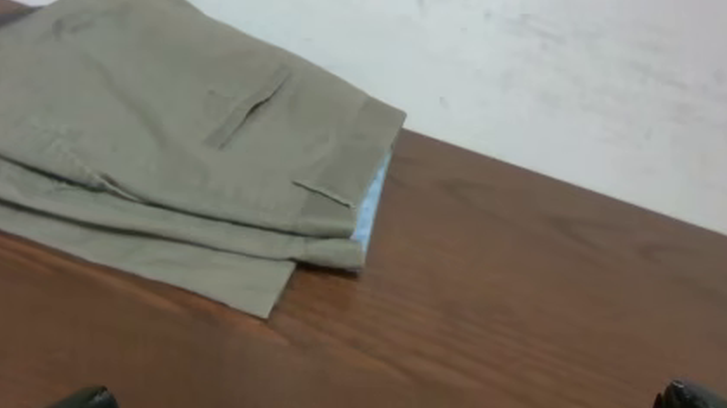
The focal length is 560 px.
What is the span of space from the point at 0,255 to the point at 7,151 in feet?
0.211

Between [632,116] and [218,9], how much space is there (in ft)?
1.413

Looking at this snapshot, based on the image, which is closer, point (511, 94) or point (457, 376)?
point (457, 376)

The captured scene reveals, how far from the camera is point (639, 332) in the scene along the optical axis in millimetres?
418

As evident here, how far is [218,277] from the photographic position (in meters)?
0.340

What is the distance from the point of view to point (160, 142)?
0.391 m

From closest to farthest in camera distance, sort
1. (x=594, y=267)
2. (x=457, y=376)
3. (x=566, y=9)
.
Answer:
1. (x=457, y=376)
2. (x=594, y=267)
3. (x=566, y=9)

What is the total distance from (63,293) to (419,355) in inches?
7.97

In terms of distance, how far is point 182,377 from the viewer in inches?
11.08

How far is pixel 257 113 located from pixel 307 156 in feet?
0.185

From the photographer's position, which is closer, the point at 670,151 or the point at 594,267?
the point at 594,267

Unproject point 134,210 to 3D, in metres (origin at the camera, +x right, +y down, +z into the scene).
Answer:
(-0.141, 0.004, 0.353)

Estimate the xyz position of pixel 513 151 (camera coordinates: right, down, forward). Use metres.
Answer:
(0.161, -0.056, 0.599)

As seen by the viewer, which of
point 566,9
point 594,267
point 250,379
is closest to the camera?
point 250,379

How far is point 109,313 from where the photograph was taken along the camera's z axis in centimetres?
30.3

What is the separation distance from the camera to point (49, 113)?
370 mm

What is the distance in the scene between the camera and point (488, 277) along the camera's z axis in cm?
42.5

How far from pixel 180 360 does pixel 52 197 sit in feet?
0.448

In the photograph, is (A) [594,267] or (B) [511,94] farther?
(B) [511,94]

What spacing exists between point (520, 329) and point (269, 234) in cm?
18.3

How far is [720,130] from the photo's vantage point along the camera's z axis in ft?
1.818

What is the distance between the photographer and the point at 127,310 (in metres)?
0.308

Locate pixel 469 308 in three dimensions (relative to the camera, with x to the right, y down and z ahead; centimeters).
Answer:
(7.4, 7.3, 38.7)
